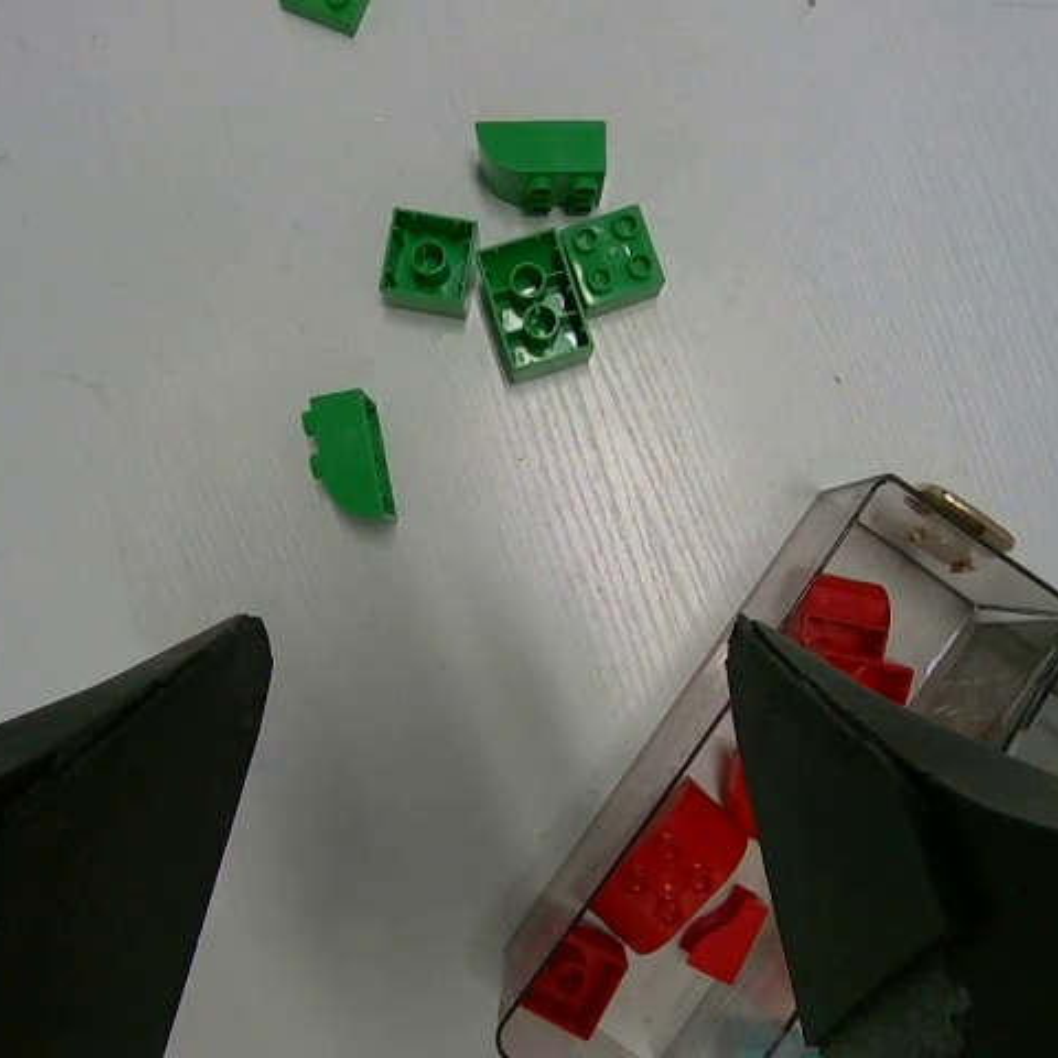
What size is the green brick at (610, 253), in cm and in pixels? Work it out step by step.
Physical size ≈ 3.5 cm
Opposite edges: (598, 216), (628, 306)
Size in the image = √((628 − 598)² + (306 − 216)²) = 95 px
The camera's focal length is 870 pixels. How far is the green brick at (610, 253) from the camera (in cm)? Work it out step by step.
Distance from the camera = focal length × physical size ÷ size in the image = 870 × 3.5 ÷ 95 = 32.1 cm
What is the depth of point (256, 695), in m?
0.14
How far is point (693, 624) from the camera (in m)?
0.34
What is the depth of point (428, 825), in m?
0.34
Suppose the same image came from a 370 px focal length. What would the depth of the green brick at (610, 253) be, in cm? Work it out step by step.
Distance from the camera = focal length × physical size ÷ size in the image = 370 × 3.5 ÷ 95 = 13.6 cm
